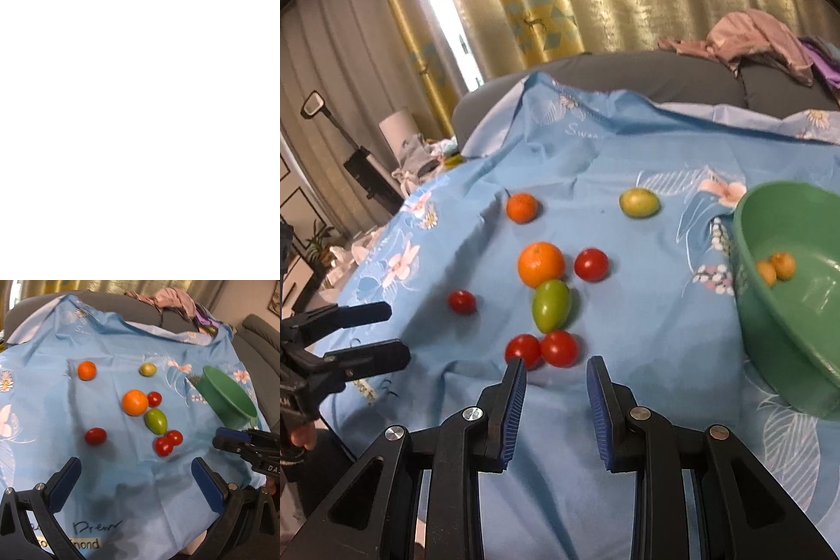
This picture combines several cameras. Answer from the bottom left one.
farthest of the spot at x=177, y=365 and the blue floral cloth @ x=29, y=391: The spot at x=177, y=365.
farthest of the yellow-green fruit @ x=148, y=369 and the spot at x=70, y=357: The yellow-green fruit @ x=148, y=369.
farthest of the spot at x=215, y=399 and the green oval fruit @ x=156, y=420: The spot at x=215, y=399.
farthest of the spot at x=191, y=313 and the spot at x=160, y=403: The spot at x=191, y=313.
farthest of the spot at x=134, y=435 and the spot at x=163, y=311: The spot at x=163, y=311.
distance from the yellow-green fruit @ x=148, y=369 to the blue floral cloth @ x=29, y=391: 0.274 metres.
